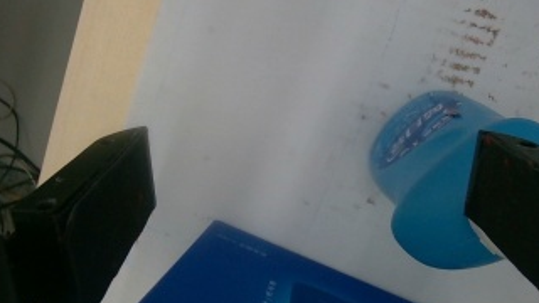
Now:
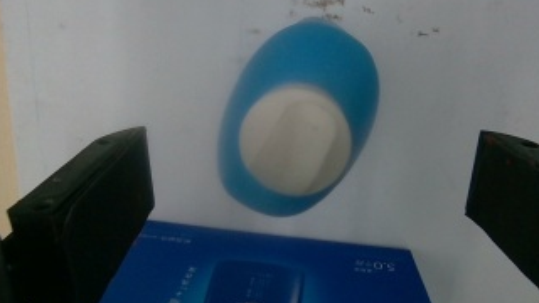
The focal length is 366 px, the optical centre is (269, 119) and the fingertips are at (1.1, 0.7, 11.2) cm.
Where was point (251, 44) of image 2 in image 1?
[378, 96]
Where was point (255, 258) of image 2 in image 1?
[323, 287]
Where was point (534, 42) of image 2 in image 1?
out of view
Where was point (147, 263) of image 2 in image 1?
[230, 265]
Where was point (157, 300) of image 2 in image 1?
out of view
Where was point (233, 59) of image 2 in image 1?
[356, 104]
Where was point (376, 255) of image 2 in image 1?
out of view
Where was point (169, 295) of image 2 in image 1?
[257, 302]
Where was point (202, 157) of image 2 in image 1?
[298, 181]
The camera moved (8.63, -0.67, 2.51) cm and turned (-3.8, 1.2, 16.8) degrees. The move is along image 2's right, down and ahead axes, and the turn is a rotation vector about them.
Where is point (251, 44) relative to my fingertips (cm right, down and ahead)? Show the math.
Match in image 1: (378, 96)
Lens distortion: small
With the camera's turn undone = (378, 96) rotated by (3.8, -1.2, -16.8) degrees = (356, 42)
Disparity in x = 356 − 251 = 105 px
Pixels from centre = 356 − 269 = 87 px
Depth = (focal length × move right − pixels from centre × move ahead) / disparity = (366 × 8.63 − 87 × 2.51) / 105 = (3158.58 − 218.37) / 105 = 2940.21 / 105 = 28.0 cm
Right of the camera = (x − centre x) × depth / focal length = (251 − 269) × 28.0 / 366 = -1.4 cm
Down from the camera = (y − centre y) × depth / focal length = (44 − 119) × 28.0 / 366 = -5.7 cm
From the fingertips = (right, down, depth) − fingertips = (-1.4, -5.7, 28.0) − (1.1, 0.7, 11.2) = (-2.5, -6.4, 16.8) cm
Between the fingers? no
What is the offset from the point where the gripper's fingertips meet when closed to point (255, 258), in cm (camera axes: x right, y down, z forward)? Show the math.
Match in image 1: (323, 287)
Lens distortion: small
With the camera's turn undone = (323, 287) rotated by (3.8, -1.2, -16.8) degrees = (355, 237)
Disparity in x = 355 − 255 = 100 px
Pixels from centre = 355 − 269 = 86 px
Depth = (focal length × move right − pixels from centre × move ahead) / disparity = (366 × 8.63 − 86 × 2.51) / 100 = (3158.58 − 215.86) / 100 = 2942.72 / 100 = 29.4 cm
Right of the camera ≈ -1.2 cm
Down from the camera ≈ 11.3 cm
From the fingertips = (right, down, depth) − fingertips = (-1.2, 11.3, 29.4) − (1.1, 0.7, 11.2) = (-2.3, 10.6, 18.2) cm
Between the fingers? no
